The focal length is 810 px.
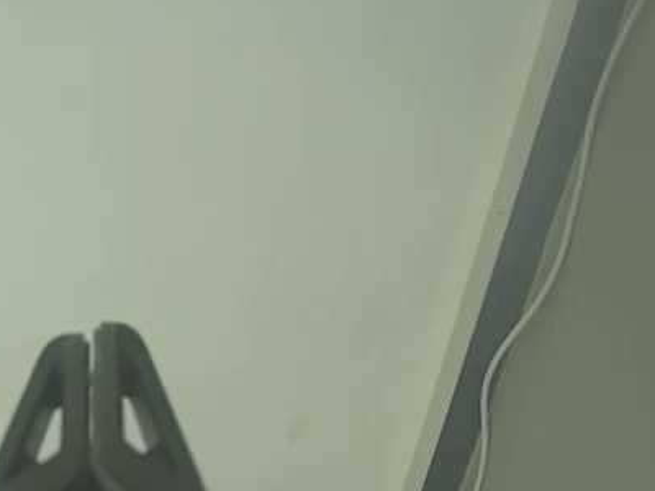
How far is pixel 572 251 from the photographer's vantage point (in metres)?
0.838

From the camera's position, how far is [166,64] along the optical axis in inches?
26.28

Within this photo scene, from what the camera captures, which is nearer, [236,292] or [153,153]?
[153,153]

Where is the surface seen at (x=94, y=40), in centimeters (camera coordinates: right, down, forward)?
(-18.5, -16.8, 63.6)

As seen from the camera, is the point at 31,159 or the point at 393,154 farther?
the point at 393,154

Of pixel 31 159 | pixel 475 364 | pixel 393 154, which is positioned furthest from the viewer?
pixel 475 364

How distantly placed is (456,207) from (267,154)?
200mm

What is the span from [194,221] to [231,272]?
0.222 feet

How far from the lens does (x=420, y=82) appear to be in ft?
2.508

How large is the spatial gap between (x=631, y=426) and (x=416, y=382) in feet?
0.701

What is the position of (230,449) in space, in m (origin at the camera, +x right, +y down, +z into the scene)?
(-0.102, 0.219, 0.867)

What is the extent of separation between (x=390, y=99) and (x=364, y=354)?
0.877 ft

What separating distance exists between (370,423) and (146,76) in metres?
0.462

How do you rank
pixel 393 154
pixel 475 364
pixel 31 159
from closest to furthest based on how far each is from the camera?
pixel 31 159
pixel 393 154
pixel 475 364

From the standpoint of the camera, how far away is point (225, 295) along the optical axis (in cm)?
78.3

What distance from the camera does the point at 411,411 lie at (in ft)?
3.055

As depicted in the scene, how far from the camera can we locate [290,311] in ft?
2.682

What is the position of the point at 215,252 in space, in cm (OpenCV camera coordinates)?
(-10.3, 0.6, 75.9)

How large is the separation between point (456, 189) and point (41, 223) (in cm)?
39.0

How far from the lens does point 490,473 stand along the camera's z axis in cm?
95.6

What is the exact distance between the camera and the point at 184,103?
68.8cm

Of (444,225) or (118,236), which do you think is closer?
(118,236)

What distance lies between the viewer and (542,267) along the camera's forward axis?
0.875m
